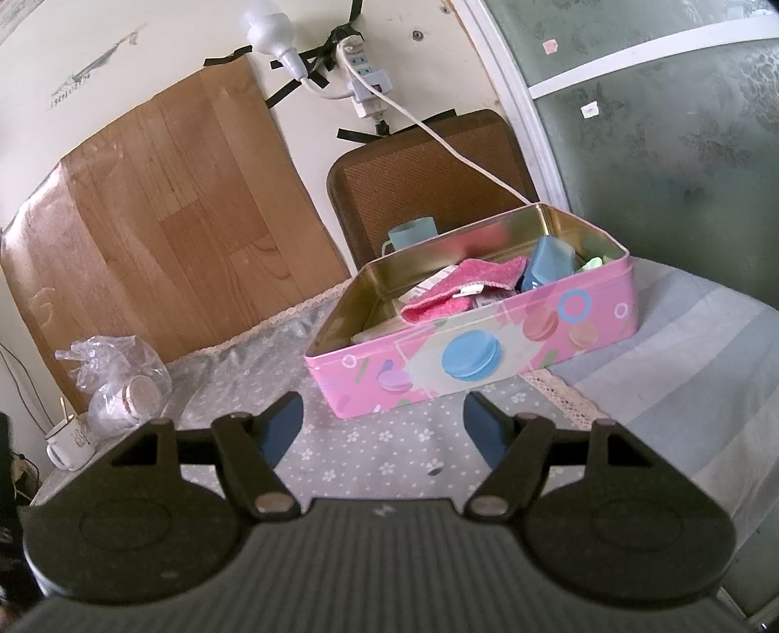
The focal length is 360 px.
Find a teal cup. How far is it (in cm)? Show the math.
Position in the image: (414, 231)
Edge pixels: (384, 243), (435, 224)
Apparent span = √((435 − 384)² + (243 − 224)²) = 54 px
Actual span ≈ 9.0 cm
Distance from the camera = focal length × actual span / apparent span = 360 × 9.0 / 54 = 60.0 cm
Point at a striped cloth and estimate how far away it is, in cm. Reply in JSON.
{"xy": [682, 369], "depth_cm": 19.1}
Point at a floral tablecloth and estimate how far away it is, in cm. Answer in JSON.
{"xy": [369, 453], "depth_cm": 26.7}
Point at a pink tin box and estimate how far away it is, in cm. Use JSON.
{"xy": [487, 360], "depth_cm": 27.5}
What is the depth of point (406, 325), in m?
0.40
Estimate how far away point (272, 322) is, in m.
0.64
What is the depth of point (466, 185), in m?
0.60
